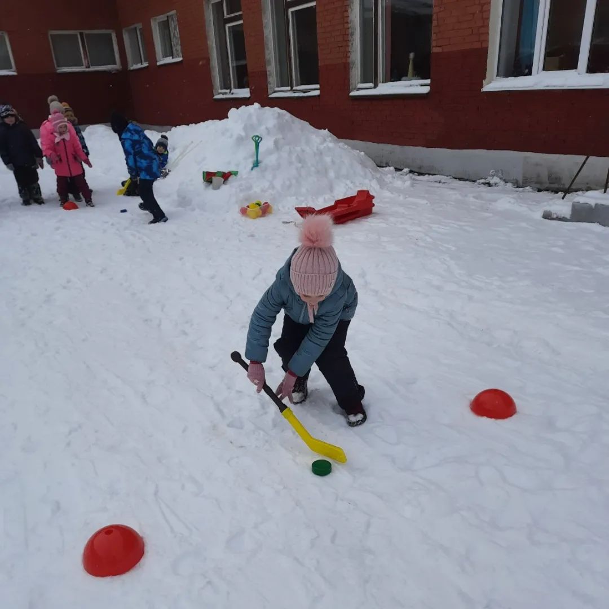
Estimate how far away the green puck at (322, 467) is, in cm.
248.8
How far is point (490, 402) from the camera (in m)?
2.859
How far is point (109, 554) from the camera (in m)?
2.033
